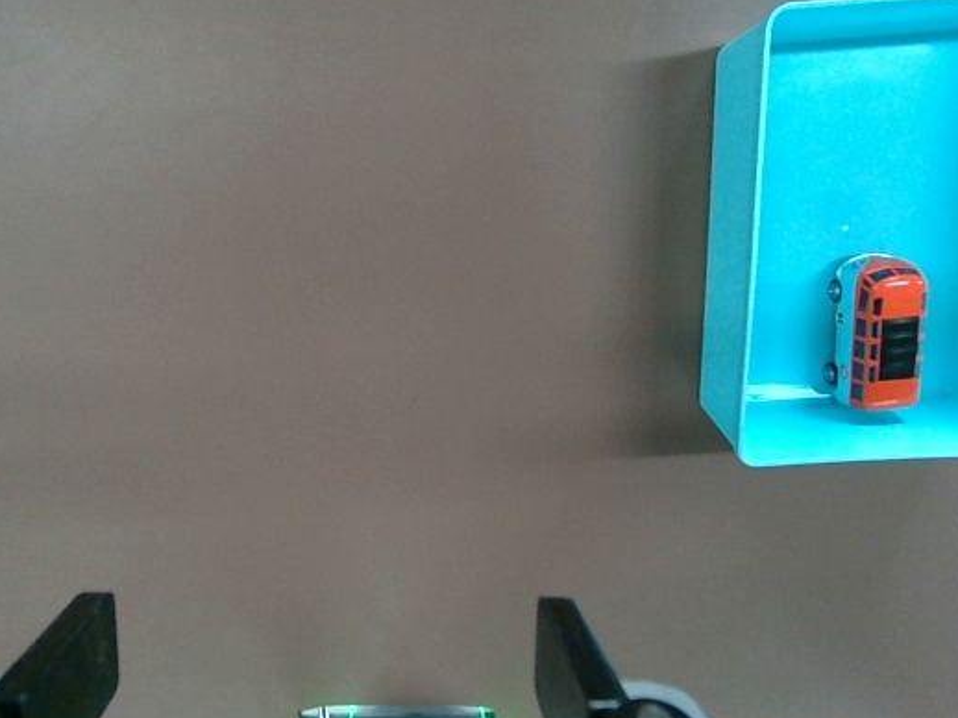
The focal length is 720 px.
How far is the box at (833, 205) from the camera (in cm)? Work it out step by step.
Actual size ≈ 32.4 cm
Edges: (833, 0), (833, 461)
Size in pixels = 461 − 0 = 461 px
Distance from the camera = focal length × actual size ÷ size in pixels = 720 × 32.4 ÷ 461 = 50.6 cm
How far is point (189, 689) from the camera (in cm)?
72.0
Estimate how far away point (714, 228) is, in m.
0.573
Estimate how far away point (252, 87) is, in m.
0.574
